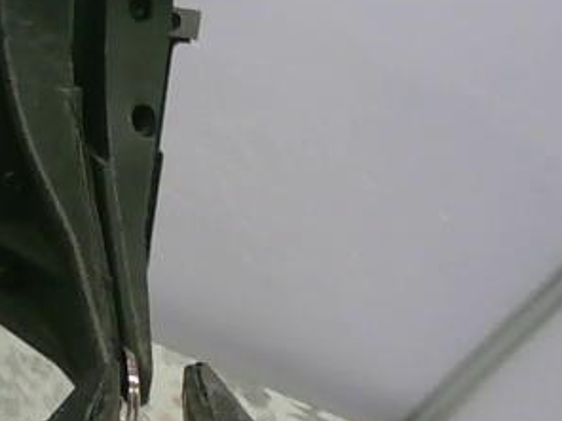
Q1. Camera distance of the surface at x=521, y=67 in cm?
A1. 83.7cm.

Q2. What distance separates the surface at x=130, y=399 from the camera in cm?
A2. 16.9cm.

Q3. Distance from camera: which is greater, the surface at x=502, y=260 or the surface at x=333, y=40?
A3. The surface at x=502, y=260.

Q4. Estimate the true distance between the surface at x=333, y=40 and the surface at x=299, y=270. Answer in cm.
A4. 27.9cm.

